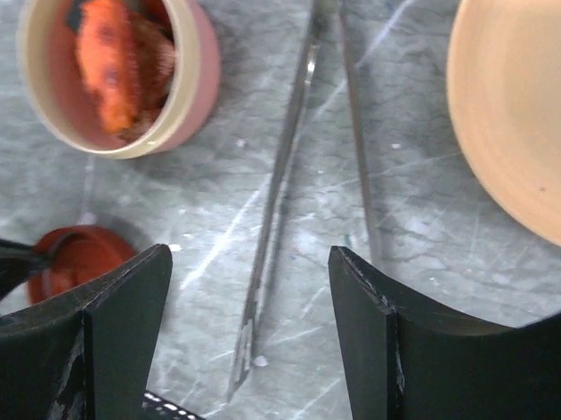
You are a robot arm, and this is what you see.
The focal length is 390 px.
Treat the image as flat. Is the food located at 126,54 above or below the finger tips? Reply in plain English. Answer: The food located at 126,54 appears above the finger tips in the image.
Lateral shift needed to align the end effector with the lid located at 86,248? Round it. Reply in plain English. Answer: The off-center distance of the lid located at 86,248 from the gripper centerline is 14 centimeters left.
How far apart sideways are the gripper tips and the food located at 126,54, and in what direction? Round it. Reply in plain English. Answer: The arm's lateral step to align the jaws with the food located at 126,54 is 7 centimeters left.
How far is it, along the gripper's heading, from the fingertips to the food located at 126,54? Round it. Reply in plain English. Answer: Moving straight along its axis, the tool tip reaches the level of the food located at 126,54 after 12 centimeters.
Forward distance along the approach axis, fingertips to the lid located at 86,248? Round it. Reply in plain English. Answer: Along the tool axis, the lid located at 86,248 sits beyond the tool tip by 9 centimeters.
